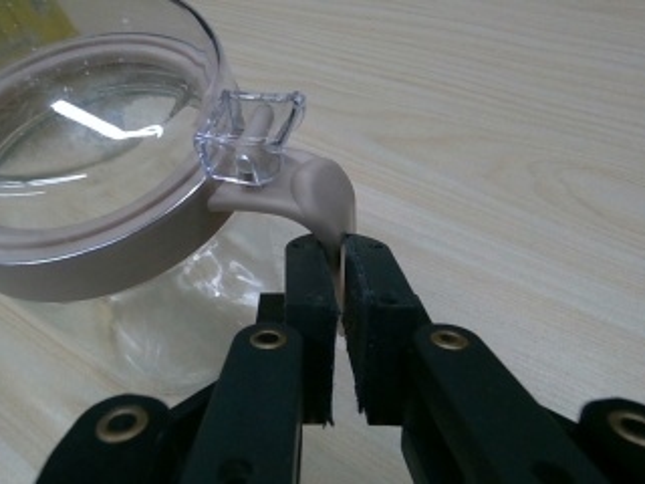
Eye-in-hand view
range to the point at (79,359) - 0.166 m.
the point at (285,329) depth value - 0.073 m.
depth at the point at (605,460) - 0.056 m.
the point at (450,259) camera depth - 0.188 m.
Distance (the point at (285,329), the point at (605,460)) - 0.046 m.
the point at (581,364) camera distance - 0.163 m.
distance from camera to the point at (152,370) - 0.163 m.
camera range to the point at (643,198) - 0.204 m.
